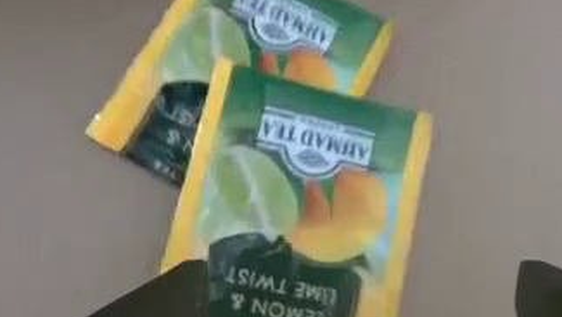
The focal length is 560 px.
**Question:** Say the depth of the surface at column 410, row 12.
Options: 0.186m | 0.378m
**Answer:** 0.186m

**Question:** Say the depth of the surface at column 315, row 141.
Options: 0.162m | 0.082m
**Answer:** 0.162m

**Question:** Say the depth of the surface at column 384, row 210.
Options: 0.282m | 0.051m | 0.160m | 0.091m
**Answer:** 0.160m

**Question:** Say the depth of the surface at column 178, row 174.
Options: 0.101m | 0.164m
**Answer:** 0.164m

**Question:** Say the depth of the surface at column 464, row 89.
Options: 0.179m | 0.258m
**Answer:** 0.179m

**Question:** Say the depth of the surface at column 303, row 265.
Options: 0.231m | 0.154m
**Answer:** 0.154m

